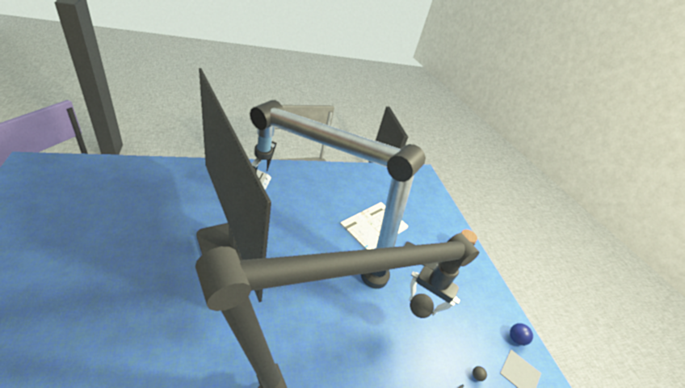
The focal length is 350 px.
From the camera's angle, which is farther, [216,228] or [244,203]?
[216,228]

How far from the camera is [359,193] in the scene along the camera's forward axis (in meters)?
1.483

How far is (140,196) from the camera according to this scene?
1226 mm

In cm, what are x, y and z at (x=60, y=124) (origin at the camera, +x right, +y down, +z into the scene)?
(-131.7, -32.6, 161.7)

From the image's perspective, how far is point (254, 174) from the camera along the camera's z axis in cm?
70.2

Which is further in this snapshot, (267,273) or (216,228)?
(216,228)

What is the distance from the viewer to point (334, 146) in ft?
3.133

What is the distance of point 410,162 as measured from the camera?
2.747ft

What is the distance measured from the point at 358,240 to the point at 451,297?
48.1cm

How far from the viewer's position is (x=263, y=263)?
448mm

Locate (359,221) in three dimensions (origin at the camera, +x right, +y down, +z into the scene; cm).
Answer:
(6.4, 10.8, 134.2)

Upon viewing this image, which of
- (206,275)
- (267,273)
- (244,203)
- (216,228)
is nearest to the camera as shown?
(206,275)

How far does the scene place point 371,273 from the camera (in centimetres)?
113.3

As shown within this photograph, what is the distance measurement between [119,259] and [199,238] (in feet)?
0.745

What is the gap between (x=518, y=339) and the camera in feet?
3.487

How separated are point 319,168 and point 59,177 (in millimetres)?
954

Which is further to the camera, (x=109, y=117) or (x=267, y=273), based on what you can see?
(x=109, y=117)

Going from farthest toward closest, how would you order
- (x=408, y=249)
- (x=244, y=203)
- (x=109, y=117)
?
(x=109, y=117) → (x=244, y=203) → (x=408, y=249)

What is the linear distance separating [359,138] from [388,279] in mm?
493

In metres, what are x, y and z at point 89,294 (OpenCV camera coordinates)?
(-0.686, 0.272, 0.938)

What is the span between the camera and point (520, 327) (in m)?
1.070

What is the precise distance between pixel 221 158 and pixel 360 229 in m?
0.591

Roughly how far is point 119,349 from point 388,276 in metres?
0.770
